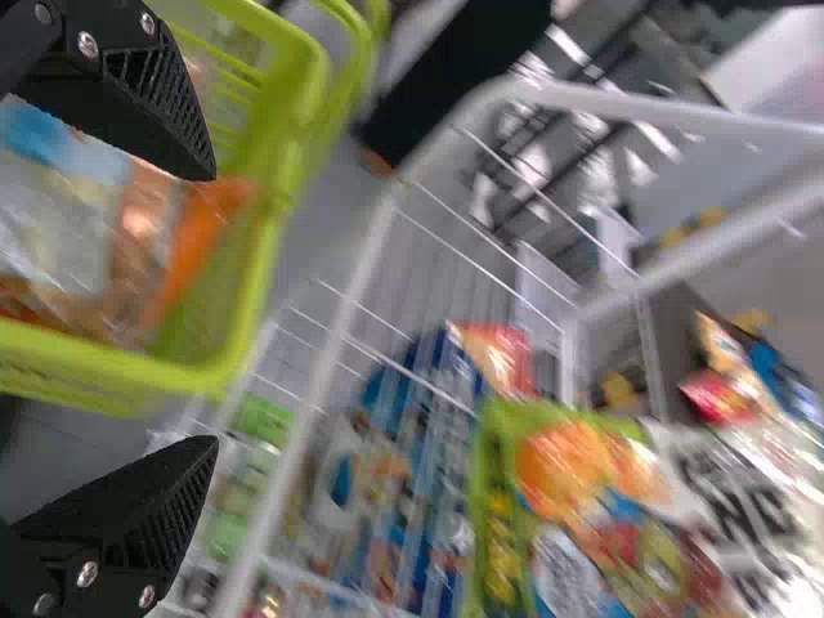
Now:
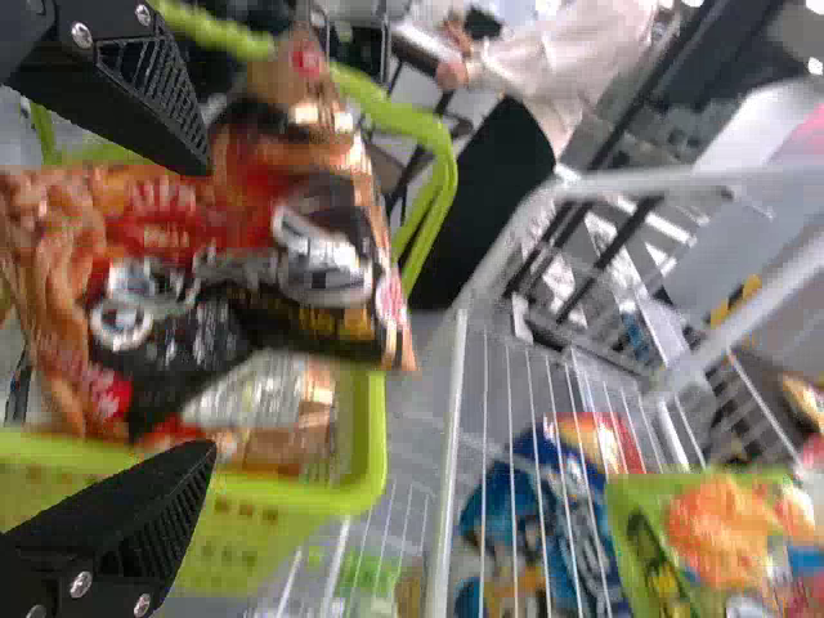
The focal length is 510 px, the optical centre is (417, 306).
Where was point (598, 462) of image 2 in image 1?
[487, 376]
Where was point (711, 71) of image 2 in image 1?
out of view
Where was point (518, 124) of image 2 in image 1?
out of view
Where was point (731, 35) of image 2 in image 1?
out of view
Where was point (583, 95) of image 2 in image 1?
out of view
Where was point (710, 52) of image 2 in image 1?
out of view
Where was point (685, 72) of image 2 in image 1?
out of view
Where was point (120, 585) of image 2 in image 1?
on the gripper
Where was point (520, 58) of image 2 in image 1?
out of view
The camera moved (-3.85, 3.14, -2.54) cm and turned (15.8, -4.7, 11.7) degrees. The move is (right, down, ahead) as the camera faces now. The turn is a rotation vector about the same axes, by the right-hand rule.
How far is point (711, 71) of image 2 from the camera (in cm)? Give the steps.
In image 1: out of view, so can't triangulate
Depth ≈ 181.0 cm
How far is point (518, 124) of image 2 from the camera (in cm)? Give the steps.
In image 1: out of view, so can't triangulate
Depth ≈ 173.7 cm
